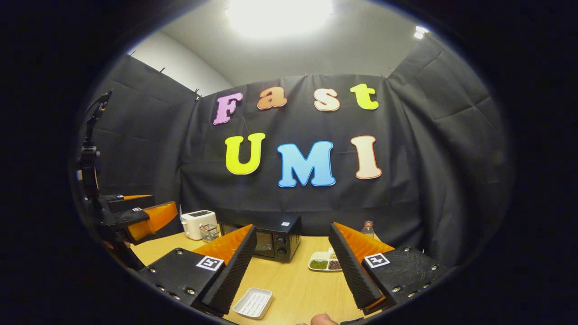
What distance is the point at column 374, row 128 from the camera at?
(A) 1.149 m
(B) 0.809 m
B
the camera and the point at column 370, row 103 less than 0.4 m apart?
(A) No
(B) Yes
A
